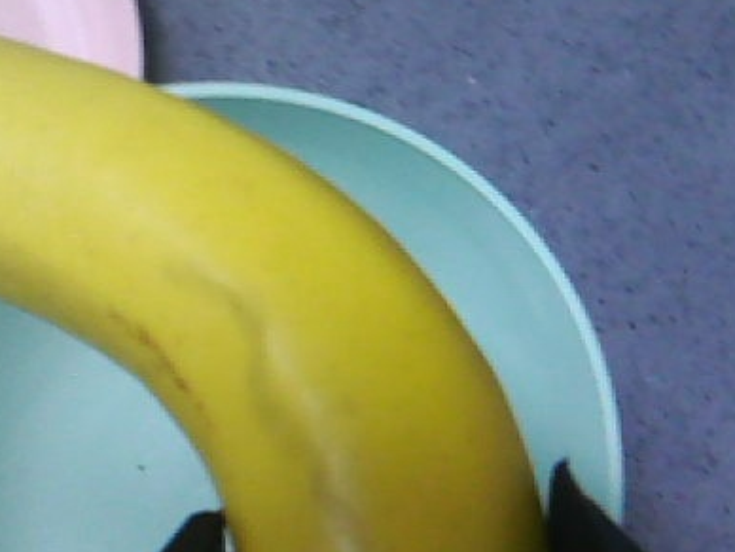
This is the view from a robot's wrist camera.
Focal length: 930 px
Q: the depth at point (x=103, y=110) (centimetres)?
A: ~10.1 cm.
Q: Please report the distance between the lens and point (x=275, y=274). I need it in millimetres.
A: ~93 mm.
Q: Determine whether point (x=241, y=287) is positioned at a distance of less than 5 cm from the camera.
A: No.
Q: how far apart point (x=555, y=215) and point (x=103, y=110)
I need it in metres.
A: ~0.278 m.
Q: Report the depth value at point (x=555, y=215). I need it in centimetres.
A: ~36.0 cm.
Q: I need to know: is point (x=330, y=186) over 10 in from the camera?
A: No.
